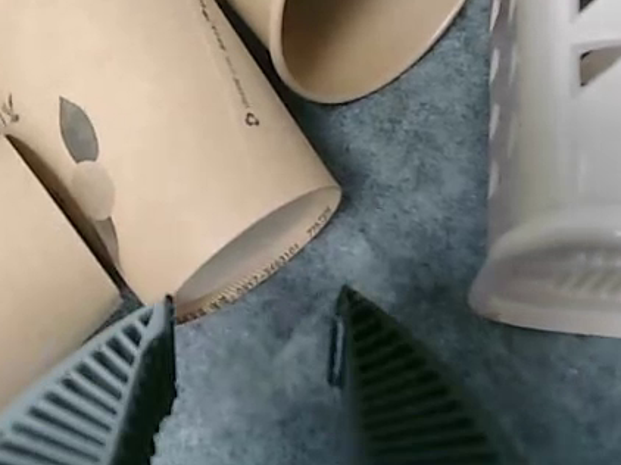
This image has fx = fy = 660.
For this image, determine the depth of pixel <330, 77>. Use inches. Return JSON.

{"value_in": 7}

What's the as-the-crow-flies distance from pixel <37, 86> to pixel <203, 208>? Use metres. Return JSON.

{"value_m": 0.05}

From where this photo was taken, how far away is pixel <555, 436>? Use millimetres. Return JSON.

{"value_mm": 161}

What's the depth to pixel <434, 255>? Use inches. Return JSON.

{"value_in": 7}

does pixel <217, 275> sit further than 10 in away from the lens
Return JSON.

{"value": false}

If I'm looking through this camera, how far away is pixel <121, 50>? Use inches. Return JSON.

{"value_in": 5}

